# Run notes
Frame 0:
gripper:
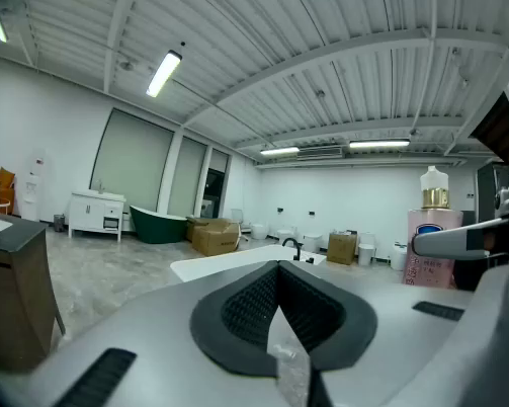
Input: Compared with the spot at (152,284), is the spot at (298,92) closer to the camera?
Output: No.
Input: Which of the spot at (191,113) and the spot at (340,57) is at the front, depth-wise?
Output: spot at (340,57)
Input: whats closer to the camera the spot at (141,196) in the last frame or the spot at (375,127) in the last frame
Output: spot at (375,127) in the last frame
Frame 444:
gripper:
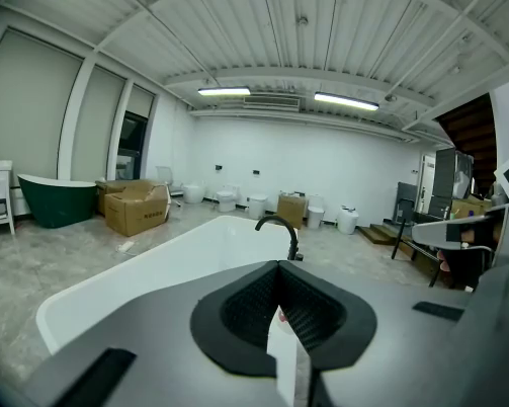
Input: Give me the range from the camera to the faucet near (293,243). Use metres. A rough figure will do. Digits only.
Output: 0.6
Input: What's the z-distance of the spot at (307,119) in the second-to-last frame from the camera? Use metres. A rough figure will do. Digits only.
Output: 2.6
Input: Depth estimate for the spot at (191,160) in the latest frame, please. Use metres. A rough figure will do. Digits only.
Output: 4.4
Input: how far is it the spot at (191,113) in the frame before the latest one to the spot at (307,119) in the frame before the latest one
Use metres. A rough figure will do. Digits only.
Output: 2.6
